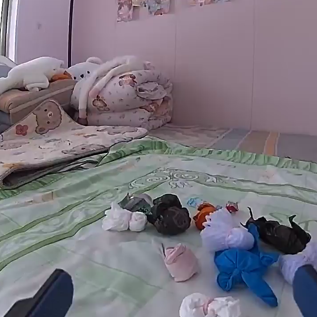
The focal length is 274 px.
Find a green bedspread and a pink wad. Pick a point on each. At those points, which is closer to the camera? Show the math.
Green bedspread: at (13, 247), depth ≈ 40.1 cm
Pink wad: at (180, 262), depth ≈ 35.1 cm
Depths: 35.1 < 40.1
Closer: pink wad
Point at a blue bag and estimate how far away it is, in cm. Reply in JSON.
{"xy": [244, 269], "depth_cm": 33.9}
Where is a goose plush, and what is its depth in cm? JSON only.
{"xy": [22, 80], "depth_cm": 151.2}
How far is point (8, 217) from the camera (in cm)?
49.4
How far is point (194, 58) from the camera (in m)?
1.836
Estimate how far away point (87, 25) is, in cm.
212.5
